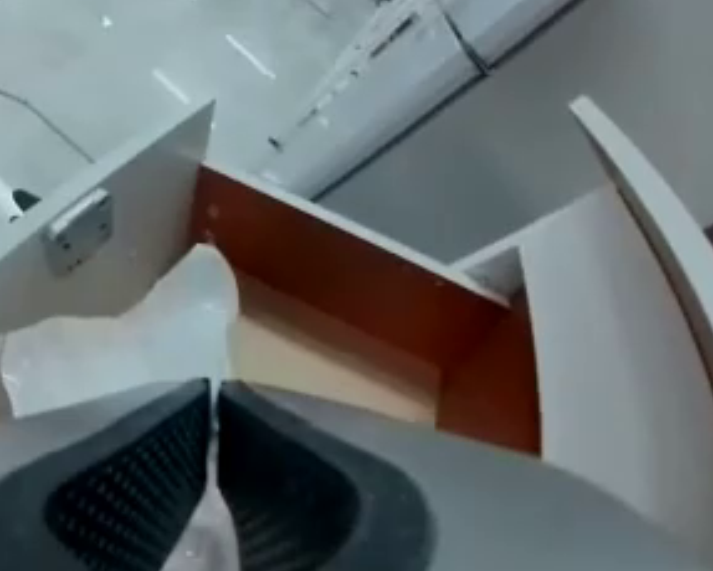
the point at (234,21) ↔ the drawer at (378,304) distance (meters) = 1.70
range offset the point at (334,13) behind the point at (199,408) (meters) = 2.29
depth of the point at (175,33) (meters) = 1.06
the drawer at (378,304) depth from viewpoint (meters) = 0.34
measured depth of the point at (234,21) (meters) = 1.39
